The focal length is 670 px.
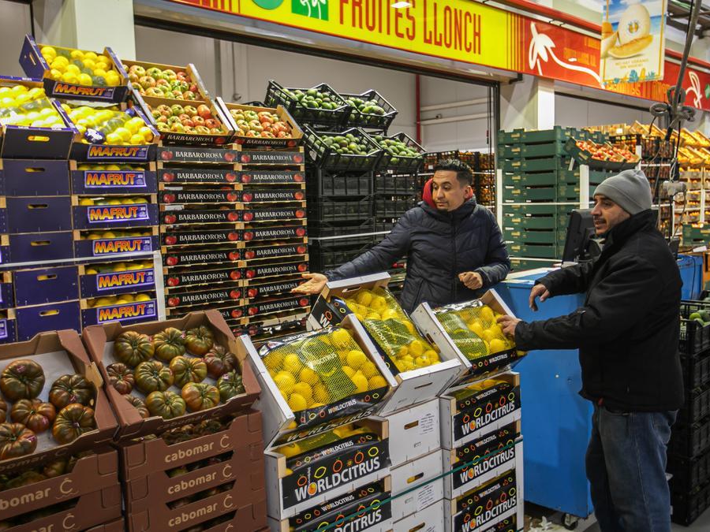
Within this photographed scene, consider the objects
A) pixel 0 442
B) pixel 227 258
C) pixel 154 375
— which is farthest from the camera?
pixel 227 258

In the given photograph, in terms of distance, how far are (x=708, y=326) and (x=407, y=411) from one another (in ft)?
7.67

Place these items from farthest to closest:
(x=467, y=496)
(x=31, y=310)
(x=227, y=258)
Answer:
(x=227, y=258) > (x=31, y=310) > (x=467, y=496)

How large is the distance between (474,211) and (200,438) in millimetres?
2333

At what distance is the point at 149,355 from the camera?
2.32 meters

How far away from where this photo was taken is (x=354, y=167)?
6.04m

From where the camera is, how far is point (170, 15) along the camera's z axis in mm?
5944

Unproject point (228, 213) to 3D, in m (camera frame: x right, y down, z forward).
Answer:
(-0.96, -0.40, 5.08)

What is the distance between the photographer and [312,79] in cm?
1384

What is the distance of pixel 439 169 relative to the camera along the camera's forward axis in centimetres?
386

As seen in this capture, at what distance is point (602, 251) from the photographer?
300 cm

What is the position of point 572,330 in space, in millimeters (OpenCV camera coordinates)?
(919, 274, 2810)

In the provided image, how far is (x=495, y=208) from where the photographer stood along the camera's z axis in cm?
970

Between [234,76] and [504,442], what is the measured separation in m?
9.68

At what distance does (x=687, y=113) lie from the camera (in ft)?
19.3

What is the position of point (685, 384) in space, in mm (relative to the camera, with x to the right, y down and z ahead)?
(1967, 703, 3939)

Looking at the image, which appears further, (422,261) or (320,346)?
(422,261)

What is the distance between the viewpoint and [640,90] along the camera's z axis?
42.1ft

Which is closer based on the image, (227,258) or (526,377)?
(526,377)

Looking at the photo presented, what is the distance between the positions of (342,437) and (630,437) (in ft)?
4.22

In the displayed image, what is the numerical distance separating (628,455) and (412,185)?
4157 mm

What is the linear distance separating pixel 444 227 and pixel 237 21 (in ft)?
11.6

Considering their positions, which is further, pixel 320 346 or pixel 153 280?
pixel 153 280
